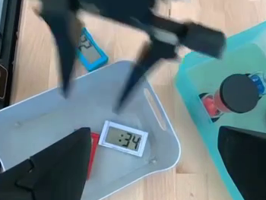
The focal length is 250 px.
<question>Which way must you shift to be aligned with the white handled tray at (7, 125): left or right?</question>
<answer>Left</answer>
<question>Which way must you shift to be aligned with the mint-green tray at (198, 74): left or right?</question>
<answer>Right</answer>
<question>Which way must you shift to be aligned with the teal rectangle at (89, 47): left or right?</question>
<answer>Left</answer>
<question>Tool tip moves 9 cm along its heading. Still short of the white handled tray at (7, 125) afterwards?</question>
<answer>Yes</answer>
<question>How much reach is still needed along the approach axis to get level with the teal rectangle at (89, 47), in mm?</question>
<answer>Approximately 273 mm</answer>
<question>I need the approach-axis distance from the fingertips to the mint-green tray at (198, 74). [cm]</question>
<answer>Approximately 28.4 cm</answer>
